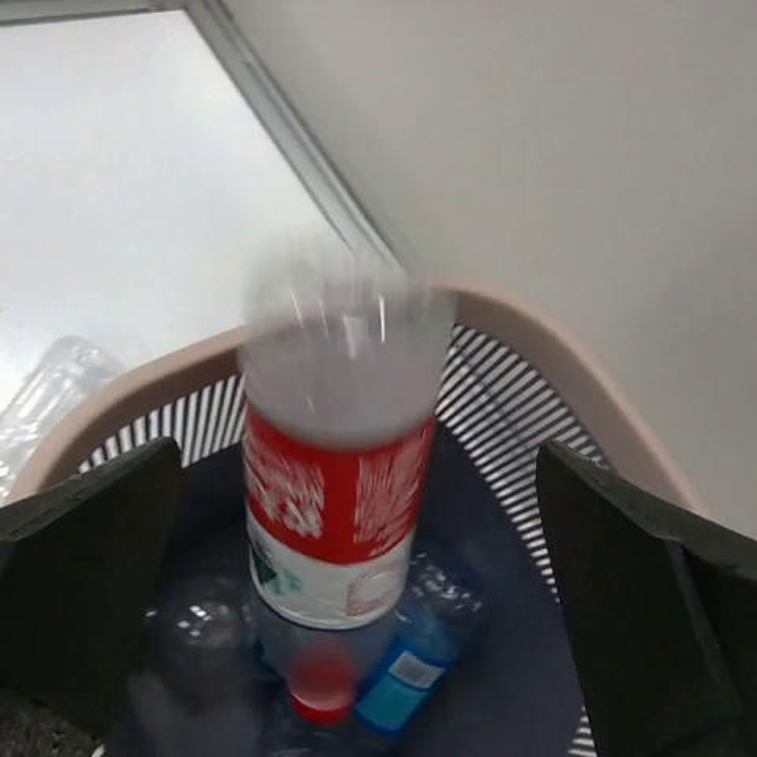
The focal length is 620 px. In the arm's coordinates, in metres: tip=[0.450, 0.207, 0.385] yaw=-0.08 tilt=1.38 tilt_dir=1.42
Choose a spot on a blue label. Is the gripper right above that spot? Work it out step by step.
Blue label: pixel (388, 702)
Where the gripper would land: (202, 623)
Offset right in the image ≈ 0.102 m
Offset up in the image ≈ -0.052 m
Image right, in the arm's axes = (cos(yaw), sin(yaw)) = (cos(-0.08), sin(-0.08)) = (0.997, -0.080)
Image up, in the arm's axes = (-sin(yaw), cos(yaw)) = (0.080, 0.997)
Move = offset right · image right + offset up · image up = 0.102 · (0.997, -0.080) + (-0.052) · (0.080, 0.997) = (0.098, -0.060) m
Target = tip + move = (0.450, 0.207) + (0.098, -0.060) = (0.548, 0.147) m
Length of the move = √(0.098² + (-0.060)²) = 0.115 m
Lined up (within 0.02 m)? 0.115 ≥ 0.02, so no
